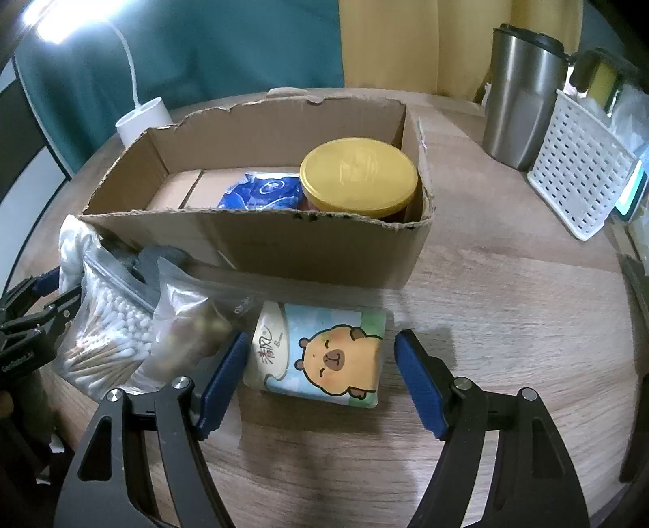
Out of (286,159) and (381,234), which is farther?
(286,159)

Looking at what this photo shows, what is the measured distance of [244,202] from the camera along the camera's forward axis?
0.574 feet

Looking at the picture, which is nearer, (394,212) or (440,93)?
(394,212)

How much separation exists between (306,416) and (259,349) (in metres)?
0.044

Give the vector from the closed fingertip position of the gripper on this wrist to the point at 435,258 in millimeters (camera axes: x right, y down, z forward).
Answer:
(74, -41, 27)

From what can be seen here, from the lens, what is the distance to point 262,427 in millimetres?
110

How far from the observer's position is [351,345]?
4.28 inches

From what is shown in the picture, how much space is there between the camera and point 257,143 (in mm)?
198

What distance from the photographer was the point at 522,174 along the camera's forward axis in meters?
0.200

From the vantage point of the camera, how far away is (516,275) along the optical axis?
14.1cm

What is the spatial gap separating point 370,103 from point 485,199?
12.8 cm

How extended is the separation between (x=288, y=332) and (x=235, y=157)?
17.9cm

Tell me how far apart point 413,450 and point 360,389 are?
5.2cm

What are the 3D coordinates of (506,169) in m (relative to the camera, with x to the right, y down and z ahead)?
(0.202, -0.105, 0.206)

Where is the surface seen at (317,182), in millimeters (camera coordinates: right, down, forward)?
(-3, -37, 107)

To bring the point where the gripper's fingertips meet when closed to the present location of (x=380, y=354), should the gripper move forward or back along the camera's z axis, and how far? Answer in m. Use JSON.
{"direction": "back", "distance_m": 0.023}

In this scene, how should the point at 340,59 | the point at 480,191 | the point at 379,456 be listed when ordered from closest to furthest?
the point at 379,456, the point at 480,191, the point at 340,59

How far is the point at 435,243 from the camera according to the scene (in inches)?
6.40

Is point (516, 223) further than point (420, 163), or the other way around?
point (516, 223)

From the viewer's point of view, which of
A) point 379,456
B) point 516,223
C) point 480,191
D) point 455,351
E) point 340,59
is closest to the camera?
point 379,456

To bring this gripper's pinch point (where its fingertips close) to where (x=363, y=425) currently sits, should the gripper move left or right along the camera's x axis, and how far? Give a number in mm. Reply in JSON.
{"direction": "right", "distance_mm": 20}

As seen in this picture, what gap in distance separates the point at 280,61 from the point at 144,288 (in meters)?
0.419

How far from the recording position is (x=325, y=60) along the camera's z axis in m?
0.316

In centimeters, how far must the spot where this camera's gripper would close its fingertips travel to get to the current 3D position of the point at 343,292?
3.1

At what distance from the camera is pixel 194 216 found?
0.353ft

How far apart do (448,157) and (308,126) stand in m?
0.149

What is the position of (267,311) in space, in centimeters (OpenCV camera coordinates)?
(-2.8, 2.4, 12.3)
